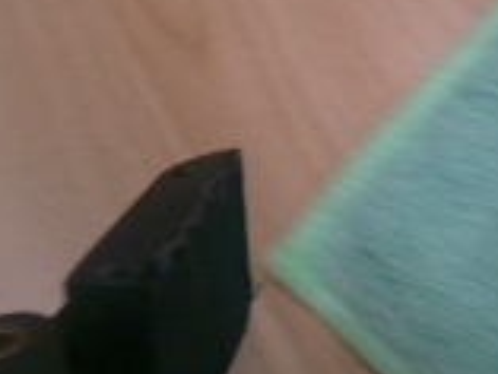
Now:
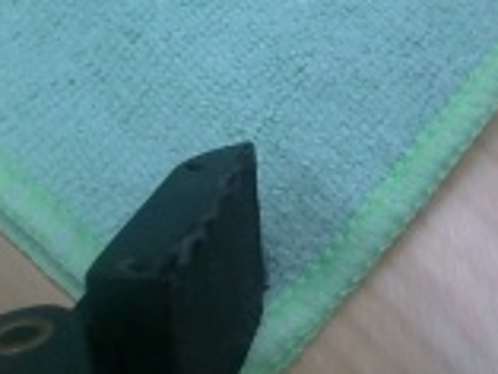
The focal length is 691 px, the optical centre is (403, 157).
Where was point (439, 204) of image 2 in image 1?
moved
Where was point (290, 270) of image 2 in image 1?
moved
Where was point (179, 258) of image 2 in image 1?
on the gripper
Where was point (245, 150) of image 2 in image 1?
on the gripper
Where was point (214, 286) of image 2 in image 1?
on the gripper
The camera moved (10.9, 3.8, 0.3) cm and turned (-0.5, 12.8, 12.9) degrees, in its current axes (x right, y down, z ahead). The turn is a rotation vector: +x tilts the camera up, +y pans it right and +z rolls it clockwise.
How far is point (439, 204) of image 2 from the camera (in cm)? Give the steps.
In image 1: it moved, so can't triangulate
Depth by eye ≈ 10.9 cm
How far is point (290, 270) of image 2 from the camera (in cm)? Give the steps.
In image 1: it moved, so can't triangulate
Depth by eye ≈ 9.5 cm
